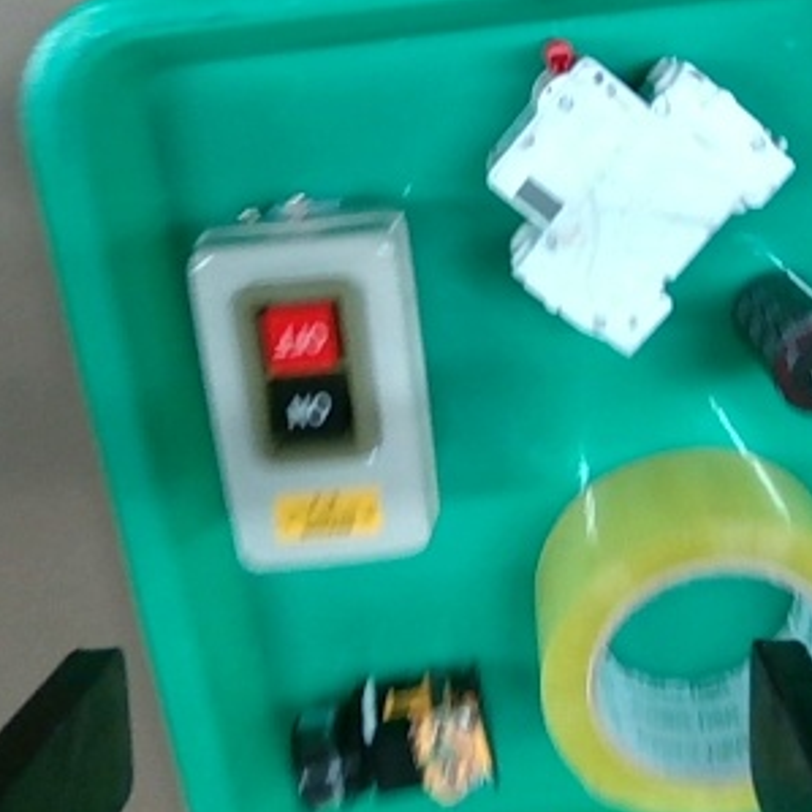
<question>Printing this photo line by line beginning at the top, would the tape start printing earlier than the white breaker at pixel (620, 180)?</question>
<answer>no</answer>
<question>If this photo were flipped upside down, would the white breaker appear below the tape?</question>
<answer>yes</answer>
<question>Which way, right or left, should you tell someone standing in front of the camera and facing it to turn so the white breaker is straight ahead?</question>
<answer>left</answer>
